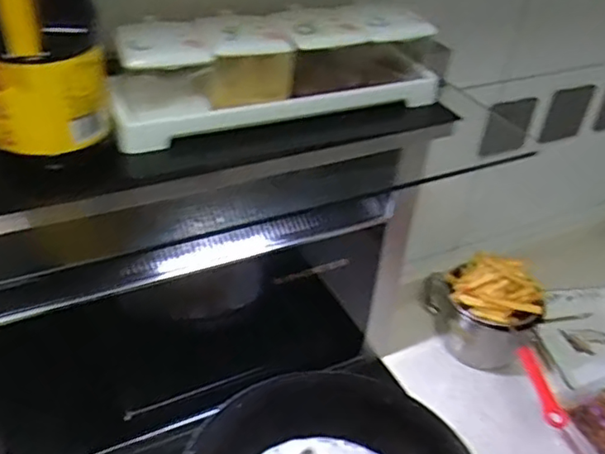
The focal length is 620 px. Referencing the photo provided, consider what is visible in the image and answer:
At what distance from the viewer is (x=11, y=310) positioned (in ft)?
1.954

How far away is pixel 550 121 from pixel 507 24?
17.8cm

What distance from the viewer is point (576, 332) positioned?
990 mm

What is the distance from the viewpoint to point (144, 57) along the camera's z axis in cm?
48.0

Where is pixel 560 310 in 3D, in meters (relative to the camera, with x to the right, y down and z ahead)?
(0.421, 0.136, 1.012)

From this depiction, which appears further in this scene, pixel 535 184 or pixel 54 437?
pixel 535 184

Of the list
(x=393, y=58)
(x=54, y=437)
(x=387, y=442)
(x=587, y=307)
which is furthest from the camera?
(x=587, y=307)

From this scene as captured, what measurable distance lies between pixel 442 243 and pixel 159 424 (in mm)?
576

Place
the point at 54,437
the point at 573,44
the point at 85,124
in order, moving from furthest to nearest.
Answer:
1. the point at 573,44
2. the point at 54,437
3. the point at 85,124

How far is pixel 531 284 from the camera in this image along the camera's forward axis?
880 mm

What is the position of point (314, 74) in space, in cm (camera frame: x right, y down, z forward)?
(1.1, -14.1, 56.7)

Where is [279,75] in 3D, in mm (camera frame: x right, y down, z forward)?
(-20, -130, 531)

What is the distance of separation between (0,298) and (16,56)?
27.4cm

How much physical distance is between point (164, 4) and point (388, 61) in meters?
0.229

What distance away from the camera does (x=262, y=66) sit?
0.518 m

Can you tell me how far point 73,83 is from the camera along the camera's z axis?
1.443 feet

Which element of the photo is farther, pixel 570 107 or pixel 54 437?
pixel 570 107

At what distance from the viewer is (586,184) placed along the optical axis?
1.127m

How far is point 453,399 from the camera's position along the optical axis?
889mm

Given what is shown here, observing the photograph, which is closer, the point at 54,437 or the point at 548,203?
the point at 54,437

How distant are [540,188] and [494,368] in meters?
0.342

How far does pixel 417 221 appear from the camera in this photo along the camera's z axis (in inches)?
42.99

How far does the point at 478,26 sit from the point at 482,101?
0.252 m
